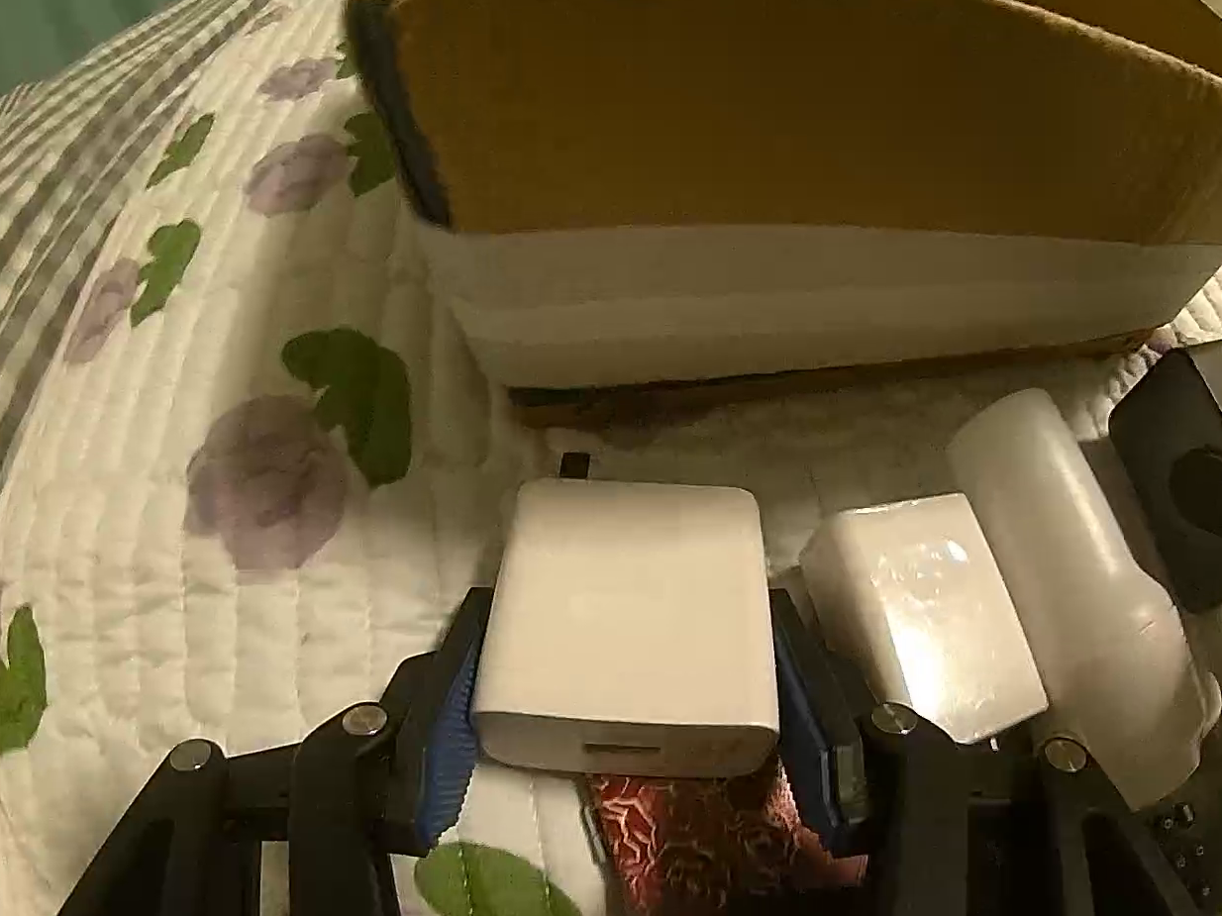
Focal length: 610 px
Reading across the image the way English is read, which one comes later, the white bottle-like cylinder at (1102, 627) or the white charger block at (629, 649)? the white bottle-like cylinder
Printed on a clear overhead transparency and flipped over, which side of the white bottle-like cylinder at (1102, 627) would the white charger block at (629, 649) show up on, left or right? right
